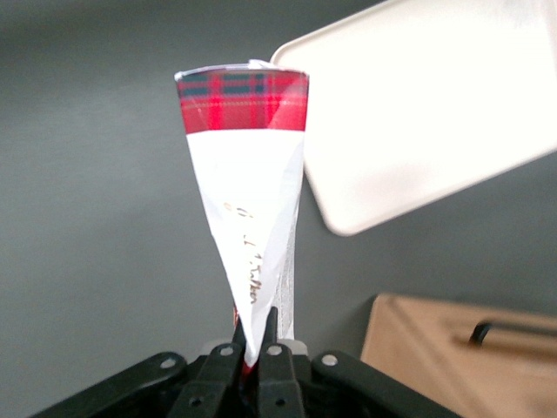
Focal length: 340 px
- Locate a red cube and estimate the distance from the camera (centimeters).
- I don't see a red cube.
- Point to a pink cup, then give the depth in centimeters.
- The camera can't see the pink cup from here.
